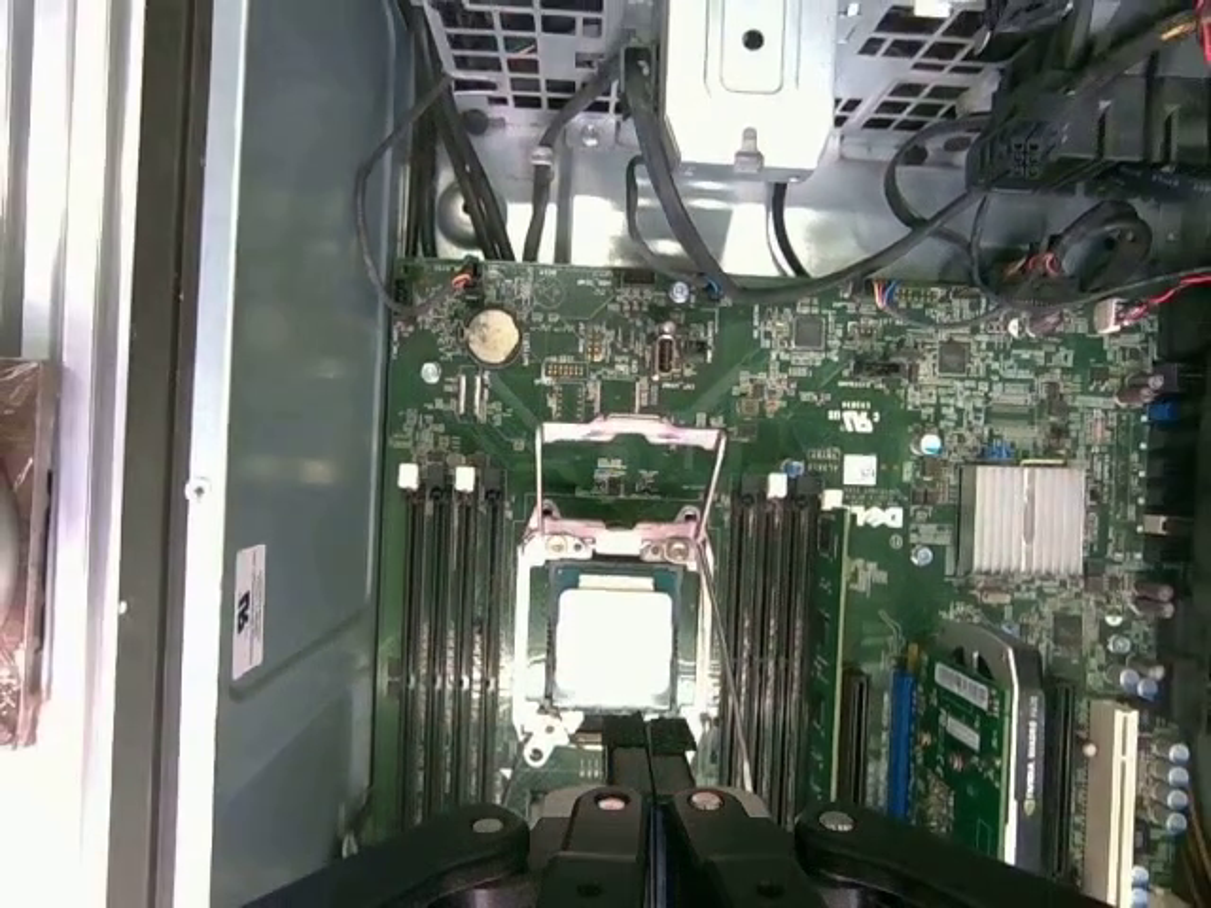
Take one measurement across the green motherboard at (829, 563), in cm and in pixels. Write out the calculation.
Real size ≈ 30.2 cm
Opposite edges: (380, 547), (1135, 574)
Size in pixels = sqrt((1135 - 380)^2 + (574 - 547)^2) = 755 px
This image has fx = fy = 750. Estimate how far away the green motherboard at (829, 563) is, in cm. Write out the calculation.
Distance = focal length * real size / size in pixels = 750 * 30.2 / 755 = 30.0 cm
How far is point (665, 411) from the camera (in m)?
0.29
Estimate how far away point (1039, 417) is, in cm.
29.8
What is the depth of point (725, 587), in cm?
29.4
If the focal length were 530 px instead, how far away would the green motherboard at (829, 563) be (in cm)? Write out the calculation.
Distance = focal length * real size / size in pixels = 530 * 30.2 / 755 = 21.2 cm
